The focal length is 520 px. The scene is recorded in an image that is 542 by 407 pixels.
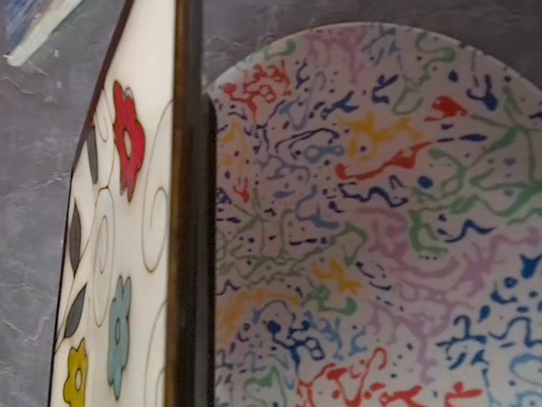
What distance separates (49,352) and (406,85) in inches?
12.33

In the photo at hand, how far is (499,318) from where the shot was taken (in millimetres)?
219

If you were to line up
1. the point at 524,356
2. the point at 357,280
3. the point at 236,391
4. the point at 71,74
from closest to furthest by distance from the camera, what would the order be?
1. the point at 524,356
2. the point at 357,280
3. the point at 236,391
4. the point at 71,74

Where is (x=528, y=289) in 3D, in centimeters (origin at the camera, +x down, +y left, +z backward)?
(2.9, -9.2, -21.5)

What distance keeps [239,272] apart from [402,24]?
140mm

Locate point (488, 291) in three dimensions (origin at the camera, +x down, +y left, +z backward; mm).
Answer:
(31, -81, -222)

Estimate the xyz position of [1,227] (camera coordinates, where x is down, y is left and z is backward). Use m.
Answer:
(0.021, 0.253, -0.451)

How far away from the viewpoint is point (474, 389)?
0.726ft

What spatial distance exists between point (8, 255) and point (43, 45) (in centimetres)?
18.1

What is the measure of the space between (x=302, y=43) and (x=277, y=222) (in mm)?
89

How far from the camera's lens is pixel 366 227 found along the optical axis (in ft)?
0.83

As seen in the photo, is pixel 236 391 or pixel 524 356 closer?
pixel 524 356

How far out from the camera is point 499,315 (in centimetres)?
21.9

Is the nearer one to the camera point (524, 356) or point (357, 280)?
point (524, 356)

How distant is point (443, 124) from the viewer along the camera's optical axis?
23.8 cm

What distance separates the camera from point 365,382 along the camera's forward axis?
24.5cm

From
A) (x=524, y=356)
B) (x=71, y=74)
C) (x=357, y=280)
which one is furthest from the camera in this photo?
(x=71, y=74)

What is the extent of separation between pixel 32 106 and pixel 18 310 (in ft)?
0.56

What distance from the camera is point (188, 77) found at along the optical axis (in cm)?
8.4

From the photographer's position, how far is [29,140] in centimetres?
43.5

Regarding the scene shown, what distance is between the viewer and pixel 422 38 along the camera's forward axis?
246 mm

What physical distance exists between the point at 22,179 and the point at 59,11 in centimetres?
14.1
